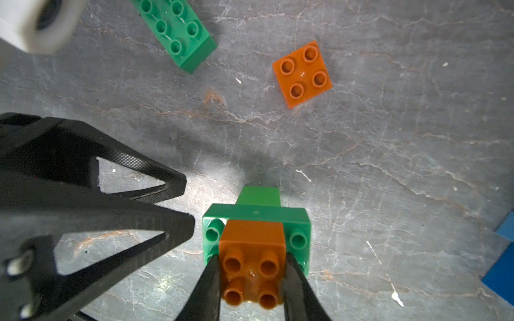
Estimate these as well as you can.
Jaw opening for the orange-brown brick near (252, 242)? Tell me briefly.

About 1 inch.

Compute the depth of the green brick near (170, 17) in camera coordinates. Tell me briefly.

I'd say 5 inches.

